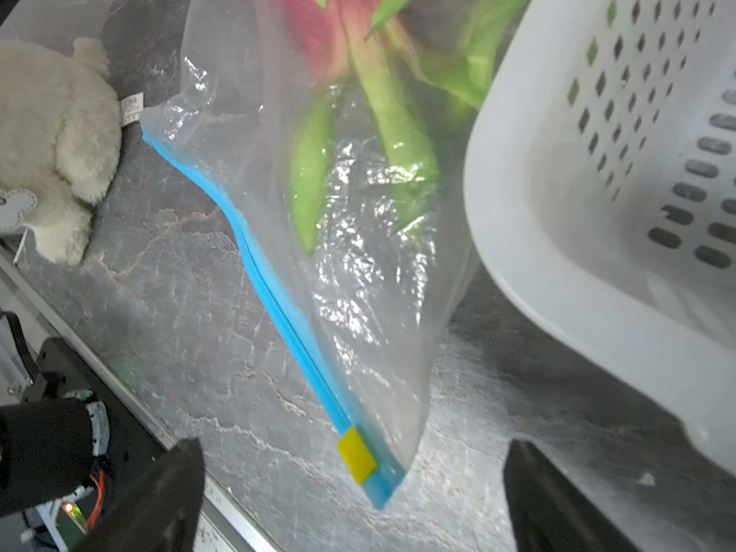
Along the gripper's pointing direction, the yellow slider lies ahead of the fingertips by 0.9in.
